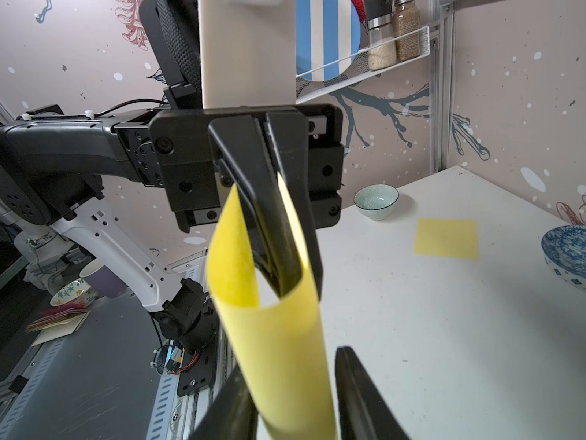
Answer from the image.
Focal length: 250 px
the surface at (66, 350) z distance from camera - 0.644 metres.
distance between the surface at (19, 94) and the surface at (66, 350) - 0.574 metres.
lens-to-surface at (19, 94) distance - 0.536 metres.
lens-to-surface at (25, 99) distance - 0.542 metres.
